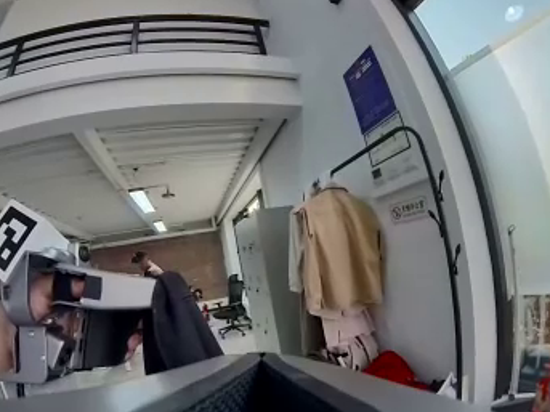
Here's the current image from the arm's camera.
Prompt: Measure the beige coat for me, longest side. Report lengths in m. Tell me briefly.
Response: Roughly 0.73 m.

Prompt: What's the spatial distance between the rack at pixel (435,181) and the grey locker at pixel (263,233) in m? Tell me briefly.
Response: Just about 1.64 m.

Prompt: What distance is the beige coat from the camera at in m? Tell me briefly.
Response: Looks like 1.36 m.

